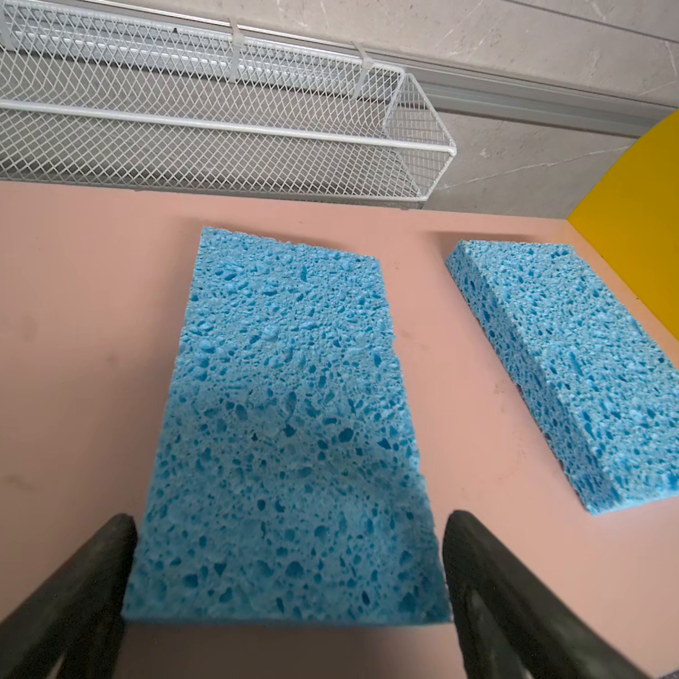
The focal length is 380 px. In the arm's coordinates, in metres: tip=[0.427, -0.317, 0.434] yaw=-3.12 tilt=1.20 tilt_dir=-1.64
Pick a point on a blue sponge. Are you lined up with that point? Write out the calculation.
Blue sponge: pixel (287, 527)
Going straight down, the gripper lands at: (289, 541)
Error right in the image ≈ -0.002 m
Error up in the image ≈ 0.001 m
Image right, in the arm's axes = (cos(yaw), sin(yaw)) = (cos(-3.12), sin(-3.12)) = (-1.000, -0.022)
Image up, in the arm's axes = (-sin(yaw), cos(yaw)) = (0.022, -1.000)
Move = error right × image right + error up × image up = -0.002 × (-1.000, -0.022) + 0.001 × (0.022, -1.000) = (0.002, -0.001) m
New position = tip + move = (0.427, -0.317) + (0.002, -0.001) = (0.429, -0.318) m
Length of the move = √(0.002² + (-0.001)²) = 0.002 m
Lined up (within 0.02 m)? 0.002 < 0.02, so yes
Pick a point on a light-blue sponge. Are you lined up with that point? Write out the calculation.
Light-blue sponge: pixel (641, 444)
Going straight down, the gripper lands at: (289, 541)
Error right in the image ≈ 0.129 m
Error up in the image ≈ 0.033 m
Image right, in the arm's axes = (cos(yaw), sin(yaw)) = (cos(-3.12), sin(-3.12)) = (-1.000, -0.022)
Image up, in the arm's axes = (-sin(yaw), cos(yaw)) = (0.022, -1.000)
Move = error right × image right + error up × image up = 0.129 × (-1.000, -0.022) + 0.033 × (0.022, -1.000) = (-0.128, -0.036) m
New position = tip + move = (0.427, -0.317) + (-0.128, -0.036) = (0.299, -0.353) m
Length of the move = √((-0.128)² + (-0.036)²) = 0.133 m
Lined up (within 0.02 m)? 0.133 ≥ 0.02, so no
